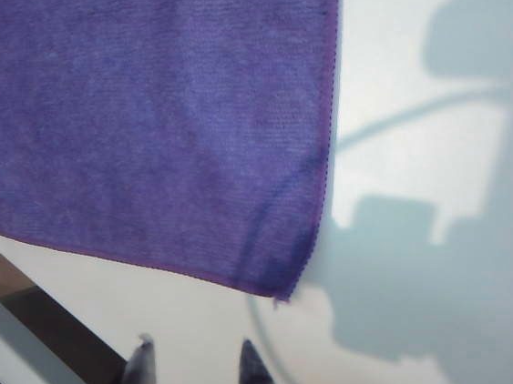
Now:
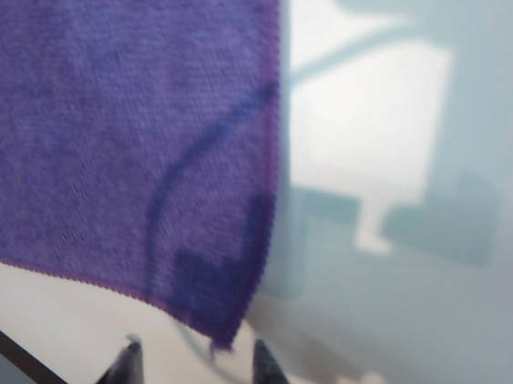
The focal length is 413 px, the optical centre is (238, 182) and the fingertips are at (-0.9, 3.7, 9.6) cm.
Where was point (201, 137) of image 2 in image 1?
[273, 159]
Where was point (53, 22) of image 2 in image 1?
[178, 81]
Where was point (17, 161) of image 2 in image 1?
[127, 176]
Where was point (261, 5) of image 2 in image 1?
[323, 75]
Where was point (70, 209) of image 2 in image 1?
[164, 212]
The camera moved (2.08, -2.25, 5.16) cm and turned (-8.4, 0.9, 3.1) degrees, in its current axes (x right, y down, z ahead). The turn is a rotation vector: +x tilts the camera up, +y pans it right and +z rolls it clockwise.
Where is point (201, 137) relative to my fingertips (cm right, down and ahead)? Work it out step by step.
In image 1: (273, 159)
Lens distortion: small
With the camera's turn undone = (273, 159) rotated by (8.4, -0.9, -3.1) degrees = (264, 96)
Parallax in x = 264 - 201 = 63 px
Pixels from centre = 264 - 238 = 26 px
Depth = (focal length * move right - pixels from centre * move ahead) / parallax = (413 * 2.08 - 26 * 5.16) / 63 = (859.04 - 134.16) / 63 = 724.88 / 63 = 11.5 cm
Right of the camera = (x - centre x) * depth / focal length = (201 - 238) * 11.5 / 413 = -1.0 cm
Down from the camera = (y - centre y) * depth / focal length = (137 - 182) * 11.5 / 413 = -1.3 cm
Offset = (right, down, depth) - fingertips = (-1.0, -1.3, 11.5) - (-0.9, 3.7, 9.6) = (-0.1, -5.0, 1.9) cm
Between the fingers? no
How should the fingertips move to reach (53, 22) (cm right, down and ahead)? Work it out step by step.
In image 1: (178, 81)
Lens distortion: small
With the camera's turn undone = (178, 81) rotated by (8.4, -0.9, -3.1) degrees = (161, 17)
Parallax in x = 161 - 53 = 108 px
Pixels from centre = 161 - 238 = -77 px
Depth = (focal length * move right - pixels from centre * move ahead) / parallax = (413 * 2.08 - (-77) * 5.16) / 108 = (859.04 - (-397.32)) / 108 = 1256.36 / 108 = 11.6 cm
Right of the camera = (x - centre x) * depth / focal length = (53 - 238) * 11.6 / 413 = -5.2 cm
Down from the camera = (y - centre y) * depth / focal length = (22 - 182) * 11.6 / 413 = -4.5 cm
Offset = (right, down, depth) - fingertips = (-5.2, -4.5, 11.6) - (-0.9, 3.7, 9.6) = (-4.3, -8.2, 2.0) cm
Between the fingers? no
